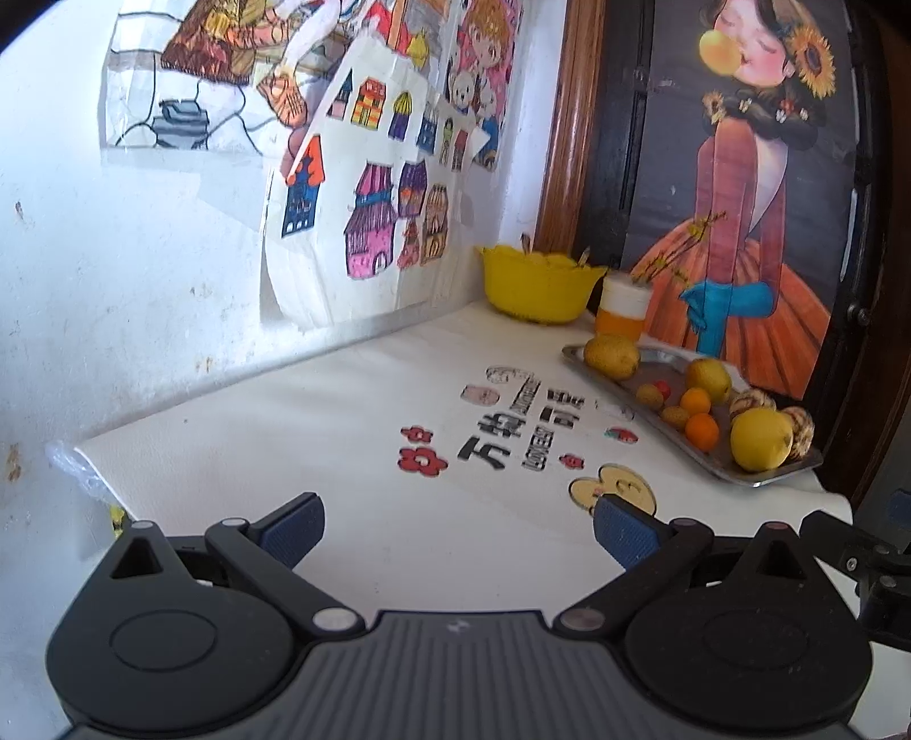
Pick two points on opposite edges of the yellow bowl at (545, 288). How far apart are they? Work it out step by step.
Real size ≈ 16.6 cm
Opposite edges: (484, 277), (589, 295)
Size in the image = sqrt((589 - 484)^2 + (295 - 277)^2) = 107 px
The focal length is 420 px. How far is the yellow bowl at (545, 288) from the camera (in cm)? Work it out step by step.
Depth = focal length * real size / size in the image = 420 * 16.6 / 107 = 65.2 cm
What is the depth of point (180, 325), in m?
0.216
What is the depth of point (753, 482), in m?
0.263
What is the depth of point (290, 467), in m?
0.210
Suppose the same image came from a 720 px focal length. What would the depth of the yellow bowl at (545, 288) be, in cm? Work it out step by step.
Depth = focal length * real size / size in the image = 720 * 16.6 / 107 = 111.7 cm
